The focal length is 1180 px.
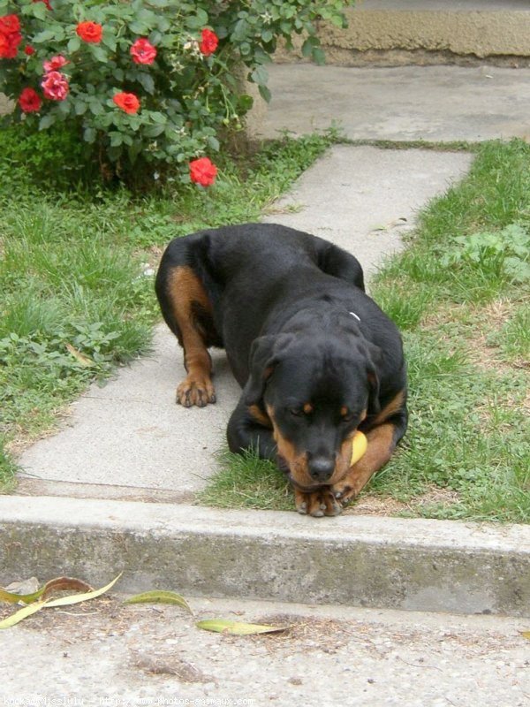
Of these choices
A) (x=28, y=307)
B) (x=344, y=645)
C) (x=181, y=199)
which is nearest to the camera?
(x=344, y=645)

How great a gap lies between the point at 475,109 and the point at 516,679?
6.34 meters

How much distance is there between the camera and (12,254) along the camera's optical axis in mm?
6418

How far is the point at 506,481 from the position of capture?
13.9ft

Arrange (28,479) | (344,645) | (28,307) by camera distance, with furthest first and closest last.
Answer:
(28,307) > (28,479) > (344,645)

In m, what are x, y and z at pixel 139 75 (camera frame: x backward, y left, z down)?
(-6.98, 0.74, -1.64)

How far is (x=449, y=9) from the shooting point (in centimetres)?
1049

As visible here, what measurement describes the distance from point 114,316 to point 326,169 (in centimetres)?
272

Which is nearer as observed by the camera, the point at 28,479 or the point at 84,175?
the point at 28,479

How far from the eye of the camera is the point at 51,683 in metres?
3.52

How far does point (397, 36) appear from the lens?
10.5 m

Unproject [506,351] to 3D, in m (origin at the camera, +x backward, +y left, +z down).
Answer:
(-5.31, -1.08, -0.01)

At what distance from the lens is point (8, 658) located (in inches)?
144

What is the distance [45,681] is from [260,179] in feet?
15.5

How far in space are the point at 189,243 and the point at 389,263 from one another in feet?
4.29

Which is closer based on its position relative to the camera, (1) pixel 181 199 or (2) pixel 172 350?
(2) pixel 172 350

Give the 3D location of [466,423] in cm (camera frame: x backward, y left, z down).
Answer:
(-468, -80, 28)

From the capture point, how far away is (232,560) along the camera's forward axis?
13.0ft

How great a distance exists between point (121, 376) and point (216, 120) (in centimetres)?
262

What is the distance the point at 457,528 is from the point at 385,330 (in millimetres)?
930

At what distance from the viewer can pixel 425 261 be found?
6.21 metres

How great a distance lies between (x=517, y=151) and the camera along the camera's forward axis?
7758 mm
